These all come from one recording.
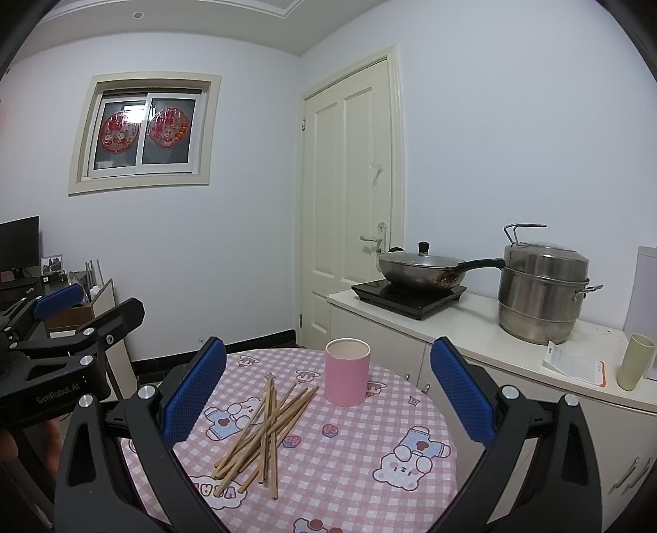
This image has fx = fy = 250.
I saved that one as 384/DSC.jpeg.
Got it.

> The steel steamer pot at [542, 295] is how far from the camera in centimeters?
Approximately 43 cm.
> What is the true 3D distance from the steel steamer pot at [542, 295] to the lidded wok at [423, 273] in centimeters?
Around 36 cm.
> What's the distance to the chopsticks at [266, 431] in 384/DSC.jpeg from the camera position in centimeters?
Looks like 34 cm.
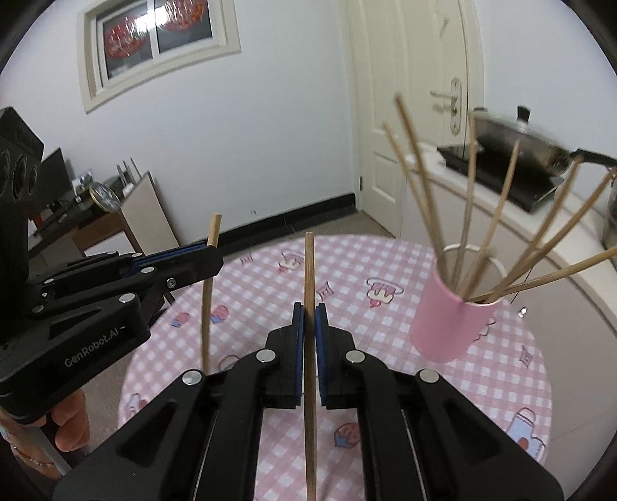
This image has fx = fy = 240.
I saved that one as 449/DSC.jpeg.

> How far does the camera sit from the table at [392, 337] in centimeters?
25 cm, roughly.
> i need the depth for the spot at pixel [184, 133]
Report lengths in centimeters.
Looks like 116 cm.
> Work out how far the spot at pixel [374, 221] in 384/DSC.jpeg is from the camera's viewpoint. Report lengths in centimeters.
I'd estimate 131 cm.
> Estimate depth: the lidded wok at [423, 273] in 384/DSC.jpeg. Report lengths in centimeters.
It's 70 cm away.
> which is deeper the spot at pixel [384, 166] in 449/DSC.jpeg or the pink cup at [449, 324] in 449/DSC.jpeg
The spot at pixel [384, 166] in 449/DSC.jpeg is the farther one.
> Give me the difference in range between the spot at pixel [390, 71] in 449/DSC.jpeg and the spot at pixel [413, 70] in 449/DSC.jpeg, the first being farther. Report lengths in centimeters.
Roughly 14 cm.
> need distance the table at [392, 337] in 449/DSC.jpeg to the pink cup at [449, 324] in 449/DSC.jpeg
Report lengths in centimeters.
Approximately 9 cm.
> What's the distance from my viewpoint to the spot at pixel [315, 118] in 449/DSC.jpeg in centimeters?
140 cm, roughly.
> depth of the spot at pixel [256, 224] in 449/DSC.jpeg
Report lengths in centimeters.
It's roughly 168 cm from the lens.
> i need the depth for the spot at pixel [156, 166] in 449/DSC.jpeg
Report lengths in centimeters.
It's roughly 119 cm from the lens.
